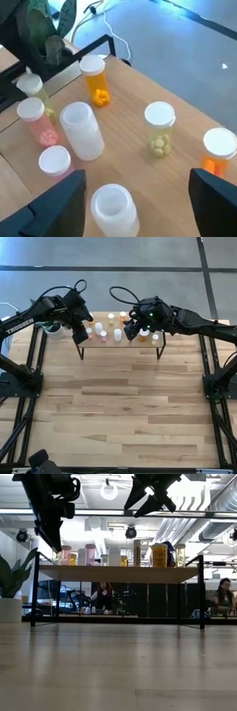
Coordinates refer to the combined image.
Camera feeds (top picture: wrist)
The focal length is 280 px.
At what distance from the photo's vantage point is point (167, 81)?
1.758 meters

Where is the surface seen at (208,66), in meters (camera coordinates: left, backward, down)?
(-0.574, -1.791, -0.332)

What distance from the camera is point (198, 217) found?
0.095 m

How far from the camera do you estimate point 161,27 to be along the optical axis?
6.934 feet

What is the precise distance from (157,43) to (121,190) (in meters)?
1.905

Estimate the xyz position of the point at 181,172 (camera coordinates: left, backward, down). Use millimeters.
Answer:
(-64, -281, 55)

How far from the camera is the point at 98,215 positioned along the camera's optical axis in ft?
0.652

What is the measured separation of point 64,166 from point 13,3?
7.12 inches

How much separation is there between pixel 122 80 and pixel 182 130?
0.347 feet

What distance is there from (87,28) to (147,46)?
542mm

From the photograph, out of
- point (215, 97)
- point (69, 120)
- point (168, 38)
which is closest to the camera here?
point (69, 120)

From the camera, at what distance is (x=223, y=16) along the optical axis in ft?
6.827

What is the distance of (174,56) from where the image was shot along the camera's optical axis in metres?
1.891

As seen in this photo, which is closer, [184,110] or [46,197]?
[46,197]

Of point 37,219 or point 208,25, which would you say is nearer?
point 37,219

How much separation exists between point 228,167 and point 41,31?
318mm

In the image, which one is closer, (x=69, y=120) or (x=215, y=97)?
(x=69, y=120)

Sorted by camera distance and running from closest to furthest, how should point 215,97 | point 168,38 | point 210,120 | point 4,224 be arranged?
point 4,224, point 210,120, point 215,97, point 168,38

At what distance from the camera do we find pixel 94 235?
0.815 ft

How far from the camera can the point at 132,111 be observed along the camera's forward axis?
0.335 metres

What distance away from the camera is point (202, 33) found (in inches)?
78.78

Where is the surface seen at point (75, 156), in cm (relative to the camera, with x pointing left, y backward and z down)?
(4.8, -30.8, 4.2)

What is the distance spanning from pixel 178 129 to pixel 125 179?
0.085 metres
